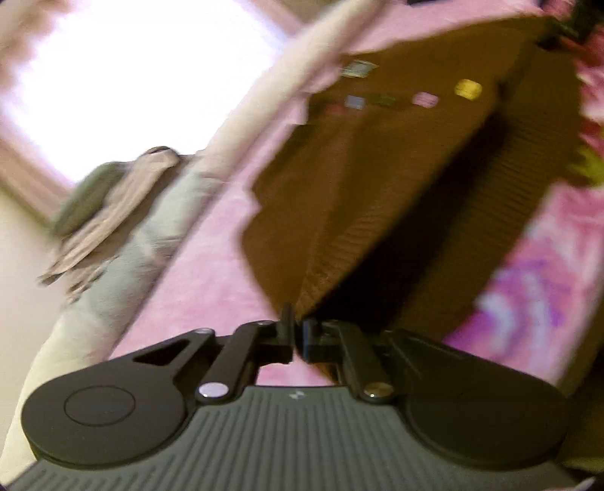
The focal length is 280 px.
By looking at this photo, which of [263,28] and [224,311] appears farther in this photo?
[263,28]

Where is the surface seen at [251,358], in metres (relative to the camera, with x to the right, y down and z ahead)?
(-0.013, 0.035, 0.079)

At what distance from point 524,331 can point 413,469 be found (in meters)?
0.085

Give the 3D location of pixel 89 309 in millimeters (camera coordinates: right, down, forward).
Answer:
(-589, 197, 628)

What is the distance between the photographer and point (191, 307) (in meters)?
0.372

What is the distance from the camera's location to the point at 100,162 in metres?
1.328

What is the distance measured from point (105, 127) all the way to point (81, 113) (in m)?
0.211

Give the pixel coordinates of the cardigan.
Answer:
(377, 170)

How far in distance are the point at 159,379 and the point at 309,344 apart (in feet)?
0.172

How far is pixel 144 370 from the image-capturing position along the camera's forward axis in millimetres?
63

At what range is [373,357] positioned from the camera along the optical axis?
0.247ft

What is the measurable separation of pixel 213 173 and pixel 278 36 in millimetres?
1411

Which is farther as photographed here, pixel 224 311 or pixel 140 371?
pixel 224 311

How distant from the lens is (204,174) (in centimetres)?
65.8

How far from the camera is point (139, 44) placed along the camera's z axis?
1.207 metres

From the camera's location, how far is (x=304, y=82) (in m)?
0.657

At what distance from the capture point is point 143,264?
640mm
